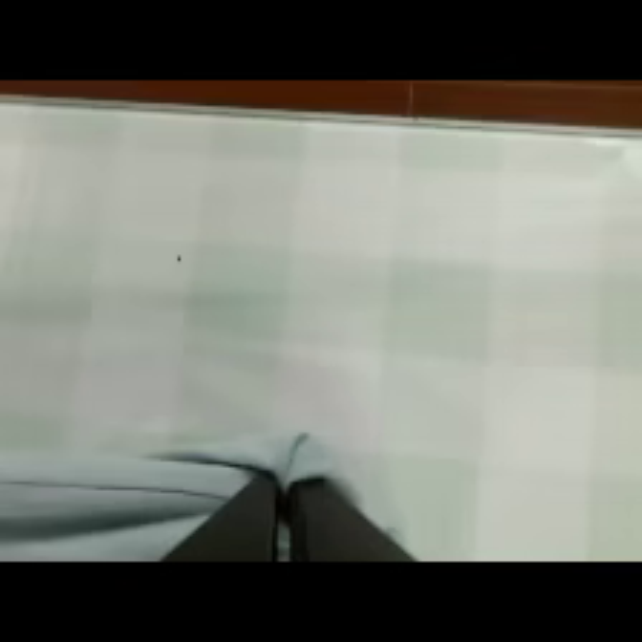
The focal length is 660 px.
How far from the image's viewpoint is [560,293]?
0.796ft

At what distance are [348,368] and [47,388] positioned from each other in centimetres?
11.6

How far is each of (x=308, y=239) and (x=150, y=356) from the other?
0.250 feet

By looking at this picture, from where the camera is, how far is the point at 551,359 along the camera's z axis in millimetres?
239

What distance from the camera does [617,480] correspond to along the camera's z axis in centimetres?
23.4

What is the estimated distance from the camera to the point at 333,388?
9.84 inches

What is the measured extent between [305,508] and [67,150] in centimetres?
19.1

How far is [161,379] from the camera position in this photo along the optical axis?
25.2cm

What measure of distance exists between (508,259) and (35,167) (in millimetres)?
192

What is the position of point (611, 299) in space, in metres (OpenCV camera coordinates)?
(0.121, -0.021, 0.241)

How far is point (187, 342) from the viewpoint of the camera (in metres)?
0.255

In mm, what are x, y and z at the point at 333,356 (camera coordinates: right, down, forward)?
(21, 0, 252)

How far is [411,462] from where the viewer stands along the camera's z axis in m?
0.243

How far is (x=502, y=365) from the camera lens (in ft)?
0.805

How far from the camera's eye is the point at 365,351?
0.813 ft

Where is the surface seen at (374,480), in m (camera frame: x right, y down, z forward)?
(0.035, 0.045, 0.243)

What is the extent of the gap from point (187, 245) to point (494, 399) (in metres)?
0.132

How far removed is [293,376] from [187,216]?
0.078 metres
